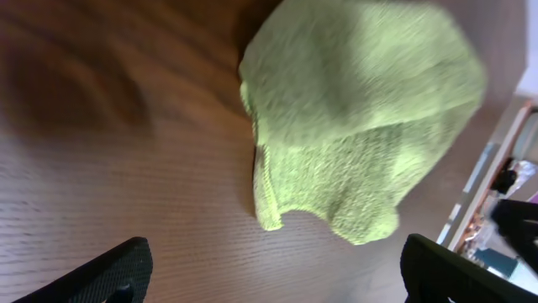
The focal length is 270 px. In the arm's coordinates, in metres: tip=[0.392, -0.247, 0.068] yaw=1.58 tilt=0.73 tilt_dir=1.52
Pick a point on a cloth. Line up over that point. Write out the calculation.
Cloth: pixel (363, 85)
Where the gripper would land: (176, 165)
Gap right in the picture ≈ 0.074 m
Gap up in the picture ≈ 0.041 m
Picture right, in the arm's axes = (cos(yaw), sin(yaw)) = (cos(1.58), sin(1.58)) = (-0.009, 1.000)
Picture up, in the arm's axes = (-sin(yaw), cos(yaw)) = (-1.000, -0.009)
Move = gap right · picture right + gap up · picture up = 0.074 · (-0.009, 1.000) + 0.041 · (-1.000, -0.009) = (-0.042, 0.074) m
Target = tip + move = (0.392, -0.247) + (-0.042, 0.074) = (0.350, -0.173) m
Distance to move = √((-0.042)² + 0.074²) = 0.085 m
Lined up before moving (within 0.02 m)? 0.085 ≥ 0.02, so no
